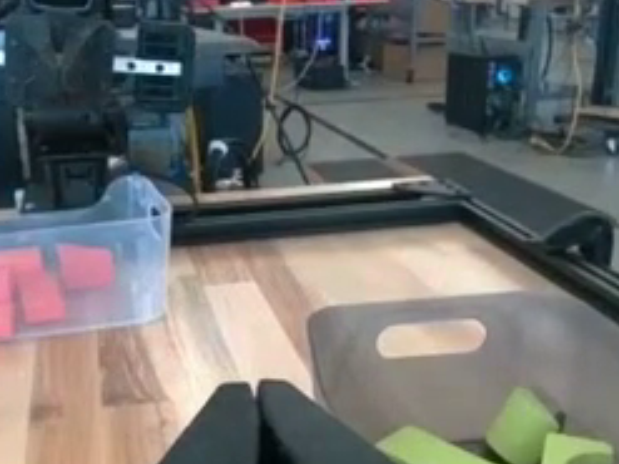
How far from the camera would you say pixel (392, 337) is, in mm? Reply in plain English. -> The estimated depth of pixel (392, 337) from the camera is 432 mm.
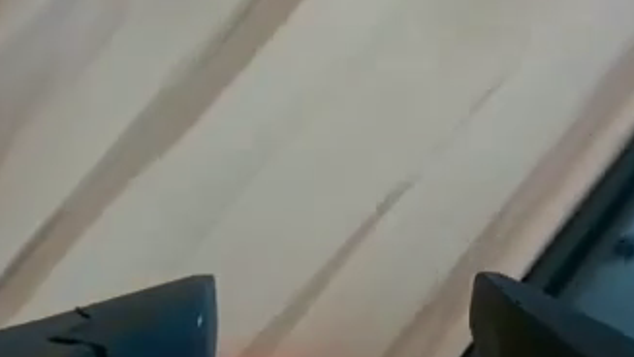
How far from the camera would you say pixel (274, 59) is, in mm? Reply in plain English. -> The estimated depth of pixel (274, 59) from the camera is 222 mm.
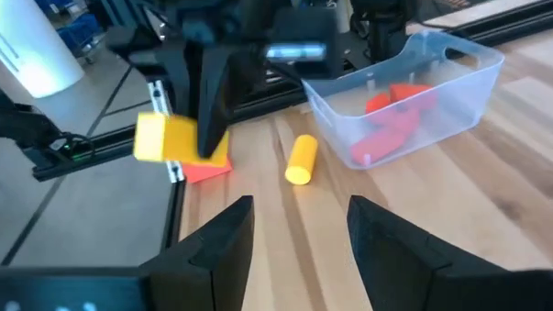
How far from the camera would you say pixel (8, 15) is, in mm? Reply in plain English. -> The estimated depth of pixel (8, 15) from the camera is 2978 mm.
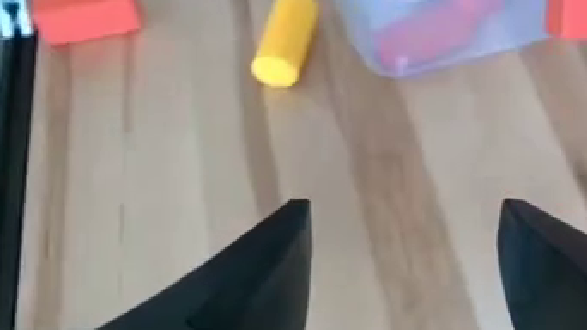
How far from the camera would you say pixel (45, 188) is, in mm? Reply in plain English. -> The estimated depth of pixel (45, 188) from the camera is 334 mm.
